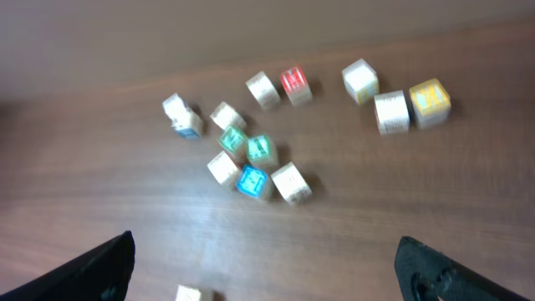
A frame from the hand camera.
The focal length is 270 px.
What's the distance to the cat cube at 390,104 from the camera position? Round it. Answer: 30 cm.
What would the cat cube at 390,104 measure tip to tip? Round it. Answer: 5 cm.
If you measured straight from the cat cube at 390,104 to the blue-sided cube at 253,180 with a ruler, what would you get? Round it. Answer: 18 cm.
